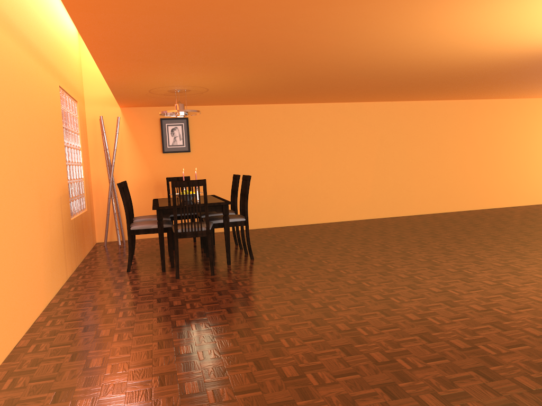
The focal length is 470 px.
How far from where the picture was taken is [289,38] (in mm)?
3104

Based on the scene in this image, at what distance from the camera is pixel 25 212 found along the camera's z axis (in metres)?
2.88

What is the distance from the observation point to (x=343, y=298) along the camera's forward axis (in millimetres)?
3052

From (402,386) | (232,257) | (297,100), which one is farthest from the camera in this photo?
(297,100)

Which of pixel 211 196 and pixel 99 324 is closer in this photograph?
pixel 99 324

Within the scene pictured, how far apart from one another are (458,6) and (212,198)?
9.57 ft

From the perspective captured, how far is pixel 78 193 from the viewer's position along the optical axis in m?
5.01

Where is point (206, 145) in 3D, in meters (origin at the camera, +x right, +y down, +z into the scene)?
(-0.86, -0.77, 6.30)

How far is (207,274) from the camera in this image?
3.93 m

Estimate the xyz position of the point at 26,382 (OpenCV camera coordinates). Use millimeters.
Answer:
(-1070, 788, 2057)

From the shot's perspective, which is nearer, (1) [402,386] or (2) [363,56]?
(1) [402,386]

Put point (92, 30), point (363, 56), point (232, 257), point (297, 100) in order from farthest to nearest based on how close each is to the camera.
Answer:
point (297, 100) → point (232, 257) → point (363, 56) → point (92, 30)

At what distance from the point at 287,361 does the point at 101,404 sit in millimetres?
800

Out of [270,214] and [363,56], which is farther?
[270,214]

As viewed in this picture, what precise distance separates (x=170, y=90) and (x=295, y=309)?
9.80ft

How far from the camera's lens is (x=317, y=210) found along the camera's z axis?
6.75m

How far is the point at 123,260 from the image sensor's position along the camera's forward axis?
4732 mm

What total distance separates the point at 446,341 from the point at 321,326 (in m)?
0.65

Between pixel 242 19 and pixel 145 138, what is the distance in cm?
377

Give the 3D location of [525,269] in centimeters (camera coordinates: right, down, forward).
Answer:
(192, 50, 353)

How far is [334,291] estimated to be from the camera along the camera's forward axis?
10.6 feet

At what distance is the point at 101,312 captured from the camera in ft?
9.96

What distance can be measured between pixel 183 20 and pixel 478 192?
6125 mm
